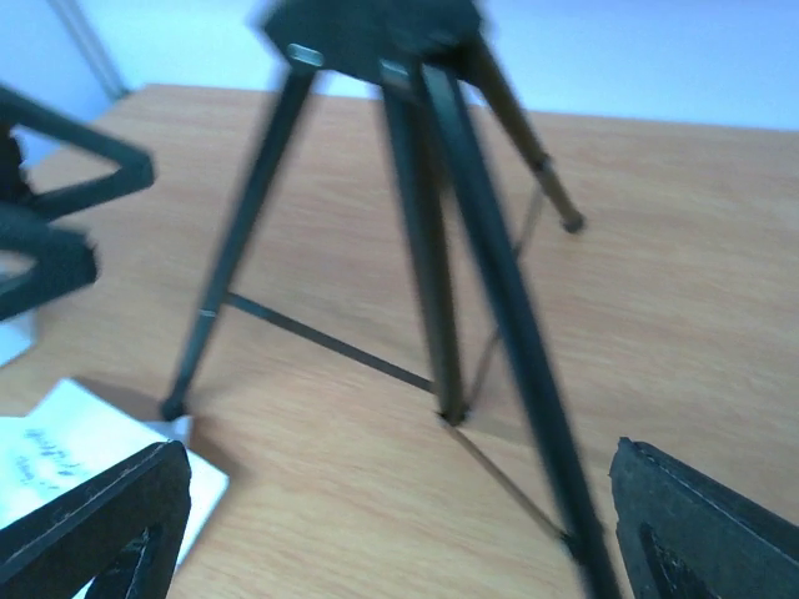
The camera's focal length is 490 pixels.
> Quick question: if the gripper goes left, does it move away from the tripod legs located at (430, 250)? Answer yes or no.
Yes.
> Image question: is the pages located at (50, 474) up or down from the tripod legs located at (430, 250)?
Down.
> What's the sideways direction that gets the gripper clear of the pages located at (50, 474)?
Right.
